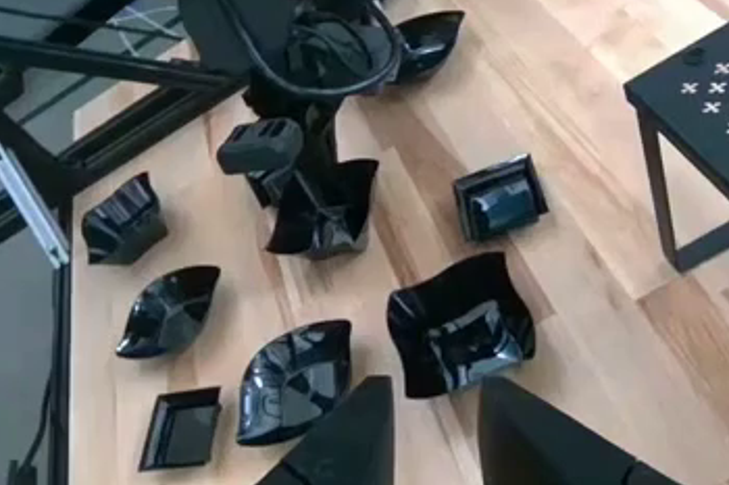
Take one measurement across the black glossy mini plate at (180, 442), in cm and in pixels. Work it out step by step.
True span ≈ 5.7 cm
Opposite edges: (173, 467), (189, 392)
Span in pixels = sqrt((189 - 173)^2 + (467 - 392)^2) = 77 px
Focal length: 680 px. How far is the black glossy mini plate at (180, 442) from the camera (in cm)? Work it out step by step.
Depth = focal length * true span / span in pixels = 680 * 5.7 / 77 = 50.3 cm
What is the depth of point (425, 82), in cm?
62.3
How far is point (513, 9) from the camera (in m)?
0.62
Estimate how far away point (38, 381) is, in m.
0.63
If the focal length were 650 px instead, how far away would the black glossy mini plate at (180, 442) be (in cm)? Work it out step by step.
Depth = focal length * true span / span in pixels = 650 * 5.7 / 77 = 48.1 cm
